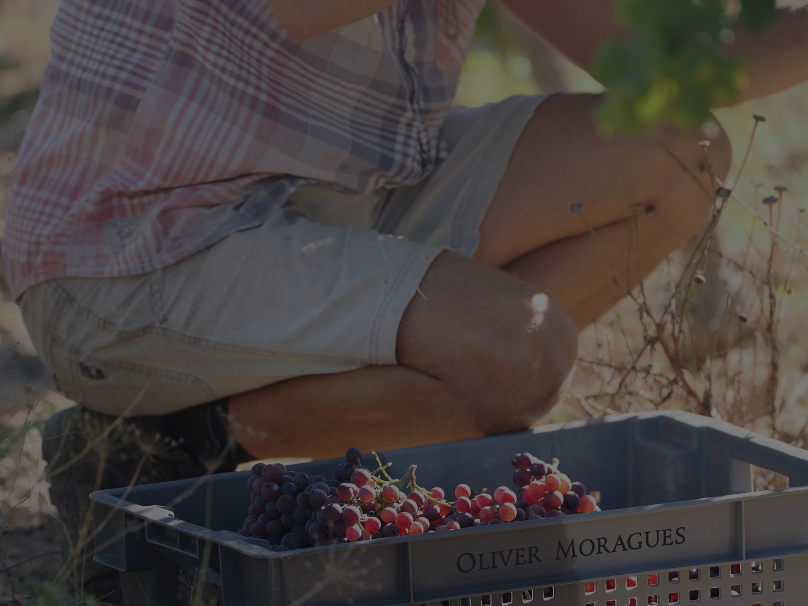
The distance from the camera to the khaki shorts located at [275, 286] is 1.54 m.
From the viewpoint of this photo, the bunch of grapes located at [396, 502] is 1.33 m away.
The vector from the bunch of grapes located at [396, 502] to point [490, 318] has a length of 0.26 m.
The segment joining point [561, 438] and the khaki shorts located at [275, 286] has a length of 0.32 m.
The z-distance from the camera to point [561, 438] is 1.51 m.
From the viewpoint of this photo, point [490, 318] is 1.52 m away.
